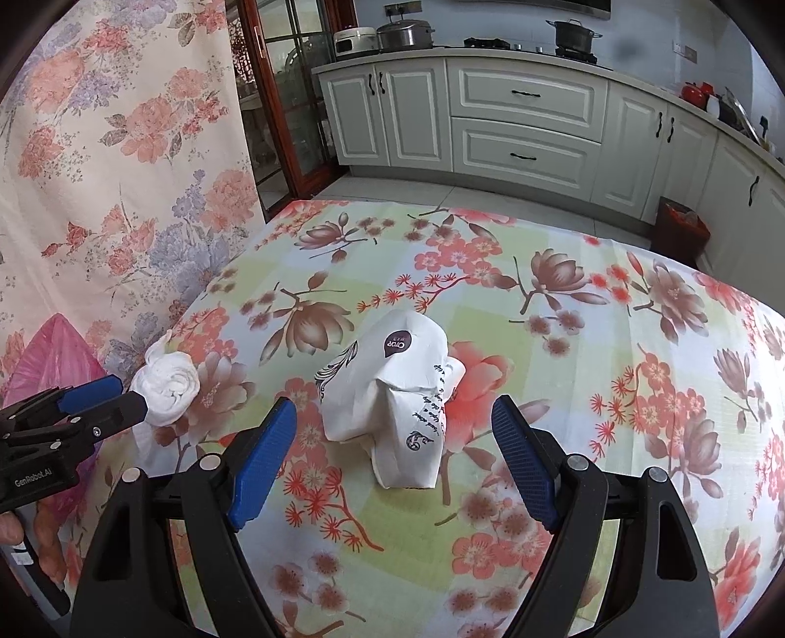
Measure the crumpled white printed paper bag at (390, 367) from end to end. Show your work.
Actual size ~ 7.2 cm
Opposite edges: (369, 452), (406, 309)
Size in pixels = sqrt((406 - 369)**2 + (452 - 309)**2) = 148 px
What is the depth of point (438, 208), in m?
0.28
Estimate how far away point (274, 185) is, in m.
1.70
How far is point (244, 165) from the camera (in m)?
0.46
